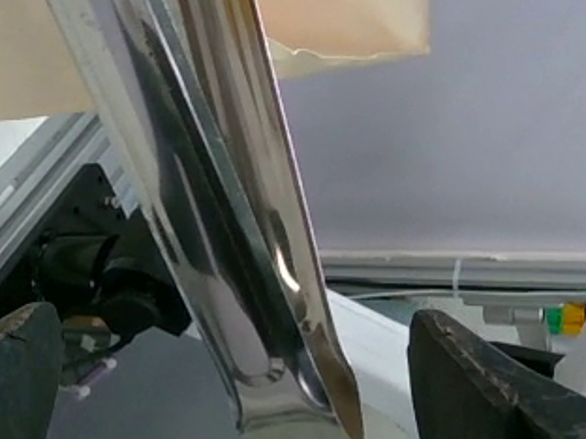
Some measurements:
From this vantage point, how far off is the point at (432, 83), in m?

0.684 m

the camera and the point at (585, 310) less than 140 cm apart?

Yep

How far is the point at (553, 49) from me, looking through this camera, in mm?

636 mm

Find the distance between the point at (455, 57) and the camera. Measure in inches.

26.0 in

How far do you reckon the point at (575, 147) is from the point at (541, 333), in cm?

21.7 cm

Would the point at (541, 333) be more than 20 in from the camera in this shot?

Yep

